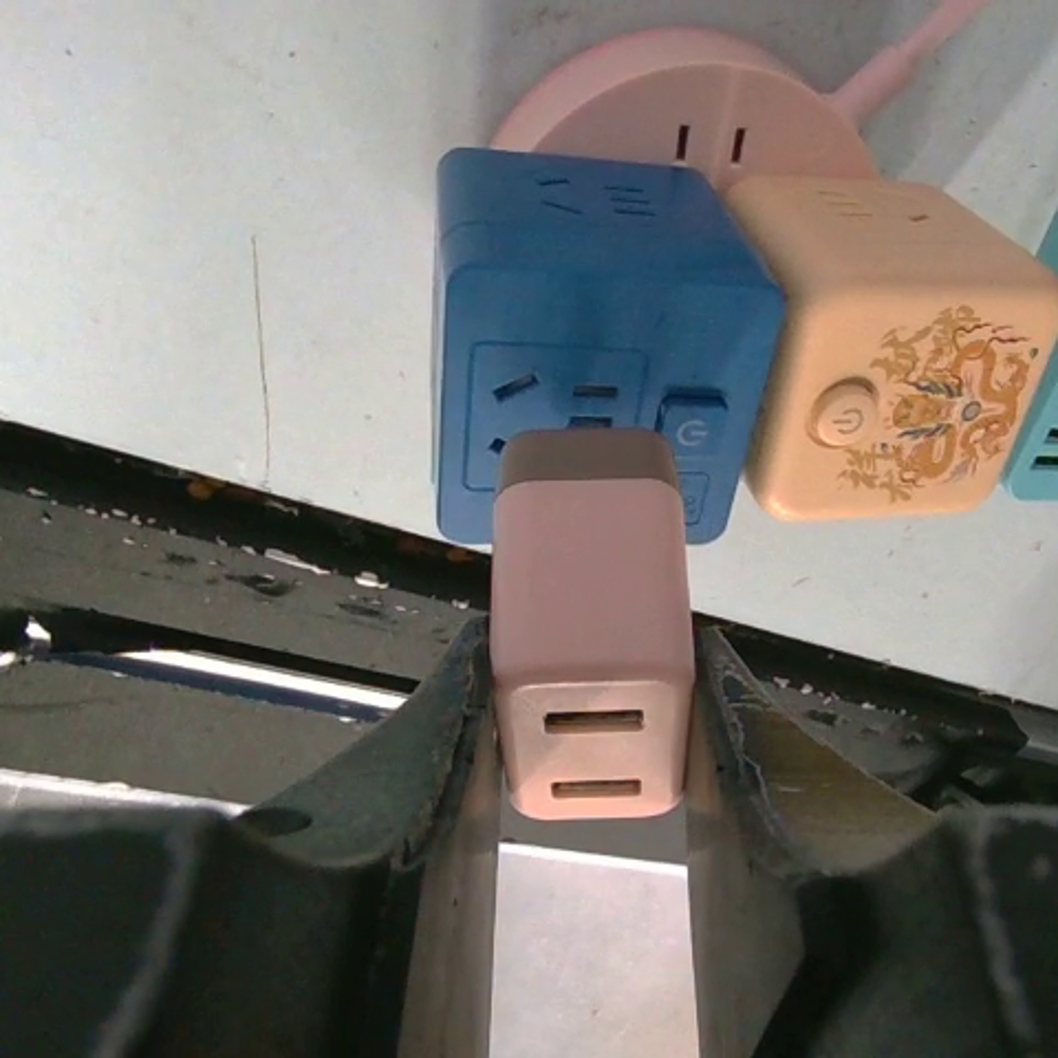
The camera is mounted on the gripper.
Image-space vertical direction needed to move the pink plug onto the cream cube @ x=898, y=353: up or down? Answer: Up
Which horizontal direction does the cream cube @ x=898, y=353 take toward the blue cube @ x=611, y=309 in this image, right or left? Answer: Left
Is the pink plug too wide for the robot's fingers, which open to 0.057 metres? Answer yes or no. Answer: No
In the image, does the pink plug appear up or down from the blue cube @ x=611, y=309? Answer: Down
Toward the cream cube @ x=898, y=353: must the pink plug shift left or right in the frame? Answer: Right
